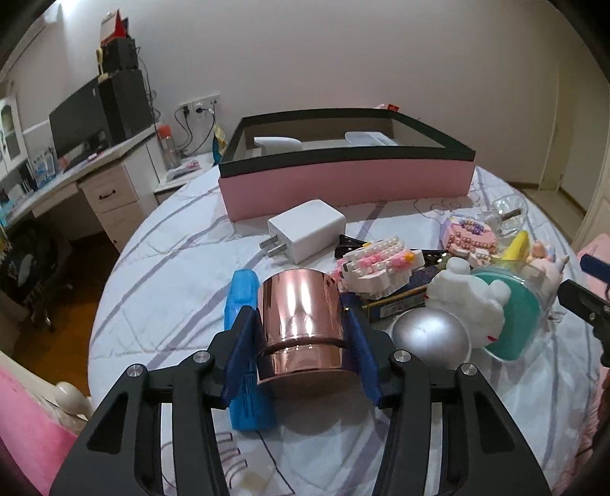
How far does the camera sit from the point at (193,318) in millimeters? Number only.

138

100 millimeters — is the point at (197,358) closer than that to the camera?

yes

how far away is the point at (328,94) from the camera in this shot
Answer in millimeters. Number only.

1121

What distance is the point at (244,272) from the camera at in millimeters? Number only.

151

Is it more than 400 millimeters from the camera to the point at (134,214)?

yes

